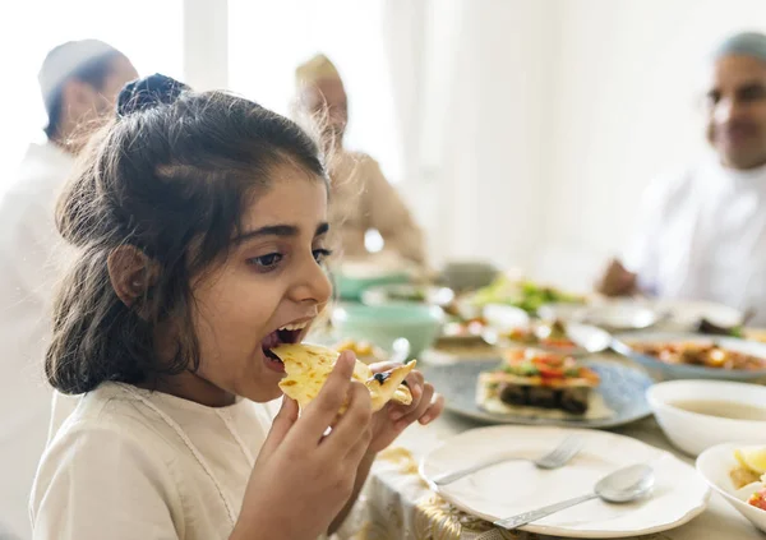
farther one between the bowl of food at (552, 337) and the fork	The bowl of food.
the platter of food at (543, 391) or the piece of flatbread in front	The piece of flatbread.
sensor-to-patterned ceramic plate at (610, 391) distance	110.7 centimetres.
